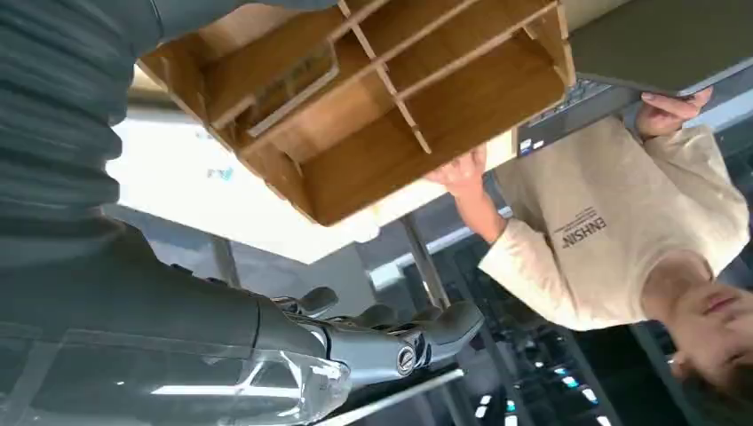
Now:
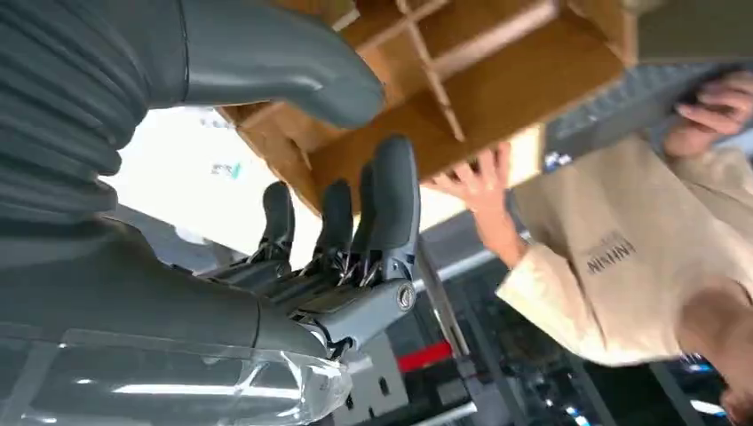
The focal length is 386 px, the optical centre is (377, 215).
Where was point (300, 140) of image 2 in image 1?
[293, 154]
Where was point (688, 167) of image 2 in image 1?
[660, 145]
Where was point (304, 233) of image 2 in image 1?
[295, 222]
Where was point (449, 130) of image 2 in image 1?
[419, 146]
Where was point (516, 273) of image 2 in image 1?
[495, 248]
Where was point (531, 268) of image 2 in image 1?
[509, 243]
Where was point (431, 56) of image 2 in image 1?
[397, 90]
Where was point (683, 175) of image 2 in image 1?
[654, 153]
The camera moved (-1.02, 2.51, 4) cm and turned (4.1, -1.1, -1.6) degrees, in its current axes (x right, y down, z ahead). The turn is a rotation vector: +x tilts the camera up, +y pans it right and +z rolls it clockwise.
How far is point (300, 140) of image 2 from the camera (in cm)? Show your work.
In image 1: (293, 154)
Lens distortion: small
Without the rotation = (293, 154) rotated by (-4.1, 1.1, 1.6) degrees = (303, 180)
Disparity in y = 180 - 140 = 40 px
Pixels from centre = 180 - 215 = -35 px
Depth = (focal length * move down - pixels from centre * move ahead) / disparity = (386 * 2.51 - (-35) * 4) / 40 = (968.86 - (-140)) / 40 = 1108.86 / 40 = 27.7 cm
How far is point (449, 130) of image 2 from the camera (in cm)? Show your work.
In image 1: (419, 146)
Lens distortion: small
Without the rotation = (419, 146) rotated by (-4.1, 1.1, 1.6) degrees = (428, 175)
Disparity in y = 175 - 130 = 45 px
Pixels from centre = 175 - 215 = -40 px
Depth = (focal length * move down - pixels from centre * move ahead) / disparity = (386 * 2.51 - (-40) * 4) / 45 = (968.86 - (-160)) / 45 = 1128.86 / 45 = 25.1 cm
